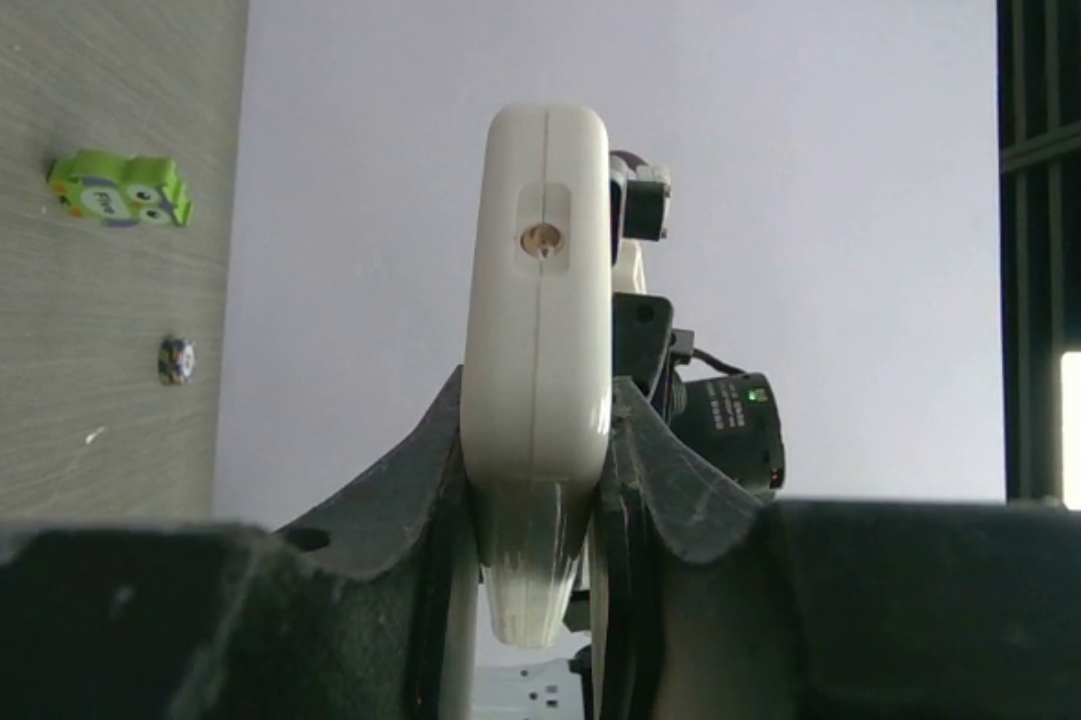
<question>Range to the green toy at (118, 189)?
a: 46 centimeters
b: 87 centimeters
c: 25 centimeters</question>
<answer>a</answer>
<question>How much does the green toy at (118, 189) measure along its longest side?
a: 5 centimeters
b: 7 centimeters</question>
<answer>b</answer>
